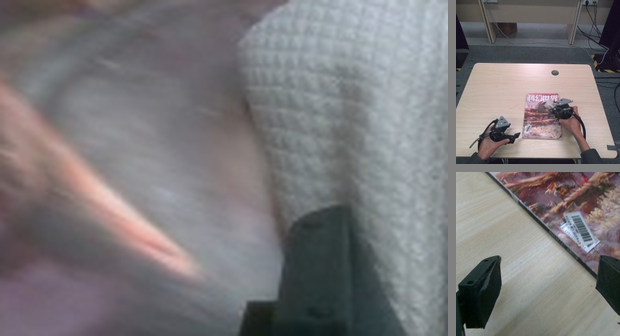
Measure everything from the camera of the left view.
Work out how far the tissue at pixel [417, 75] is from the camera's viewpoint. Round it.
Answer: 9 centimeters
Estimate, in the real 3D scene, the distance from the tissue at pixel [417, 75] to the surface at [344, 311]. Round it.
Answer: 4 centimeters
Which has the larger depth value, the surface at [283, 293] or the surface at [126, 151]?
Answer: the surface at [126, 151]
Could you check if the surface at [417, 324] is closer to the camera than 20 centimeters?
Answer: yep
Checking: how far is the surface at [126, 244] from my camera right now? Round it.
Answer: 12 centimeters
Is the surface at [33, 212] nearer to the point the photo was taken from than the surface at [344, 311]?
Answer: nope
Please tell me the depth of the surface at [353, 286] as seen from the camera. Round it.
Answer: 8 centimeters
